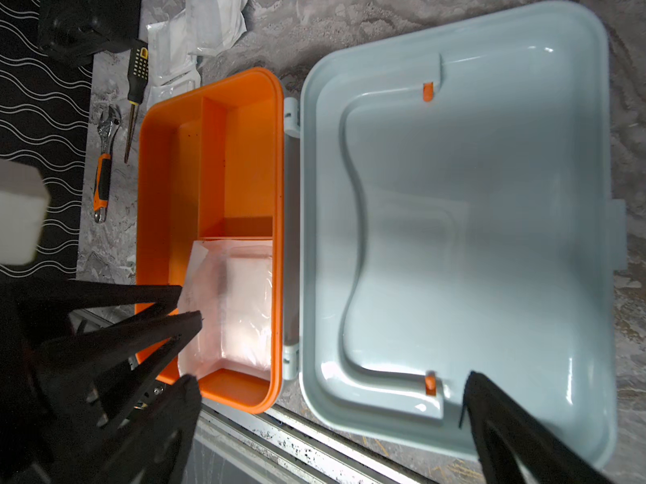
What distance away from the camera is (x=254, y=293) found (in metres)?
0.213

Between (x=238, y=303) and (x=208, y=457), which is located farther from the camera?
(x=208, y=457)

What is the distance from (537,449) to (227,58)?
46.6cm

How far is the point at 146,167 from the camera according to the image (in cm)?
26.0

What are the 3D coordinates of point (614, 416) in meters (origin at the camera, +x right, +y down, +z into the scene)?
(0.134, 0.075, 0.120)

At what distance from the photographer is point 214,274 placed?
0.224 m

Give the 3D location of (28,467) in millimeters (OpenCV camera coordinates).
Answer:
(-127, 91, 125)

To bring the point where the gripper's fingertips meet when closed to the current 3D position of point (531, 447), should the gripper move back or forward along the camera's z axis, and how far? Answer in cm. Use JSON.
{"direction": "back", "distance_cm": 3.2}

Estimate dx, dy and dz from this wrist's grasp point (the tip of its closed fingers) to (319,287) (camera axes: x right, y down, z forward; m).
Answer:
(-0.007, -0.020, 0.092)

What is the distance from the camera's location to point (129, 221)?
0.492m

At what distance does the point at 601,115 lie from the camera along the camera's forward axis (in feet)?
0.403

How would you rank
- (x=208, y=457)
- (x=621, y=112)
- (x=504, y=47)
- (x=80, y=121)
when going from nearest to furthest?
(x=504, y=47) → (x=621, y=112) → (x=208, y=457) → (x=80, y=121)

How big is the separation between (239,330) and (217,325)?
21mm

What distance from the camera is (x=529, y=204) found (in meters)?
0.147

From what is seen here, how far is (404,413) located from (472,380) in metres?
0.095

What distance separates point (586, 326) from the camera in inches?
5.13

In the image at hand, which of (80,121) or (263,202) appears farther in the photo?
(80,121)

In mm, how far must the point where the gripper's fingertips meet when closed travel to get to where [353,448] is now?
245

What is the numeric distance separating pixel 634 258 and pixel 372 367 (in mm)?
204

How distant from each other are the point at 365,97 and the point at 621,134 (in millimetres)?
194

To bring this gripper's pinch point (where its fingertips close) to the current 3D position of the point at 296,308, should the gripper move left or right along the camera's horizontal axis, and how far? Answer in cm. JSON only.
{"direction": "left", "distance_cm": 2.3}

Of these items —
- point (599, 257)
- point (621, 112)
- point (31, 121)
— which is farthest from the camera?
point (31, 121)

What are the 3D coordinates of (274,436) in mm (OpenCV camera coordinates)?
(-58, 220, 337)

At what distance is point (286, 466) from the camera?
0.328m

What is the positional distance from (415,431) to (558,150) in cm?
16.6

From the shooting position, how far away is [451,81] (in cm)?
16.6
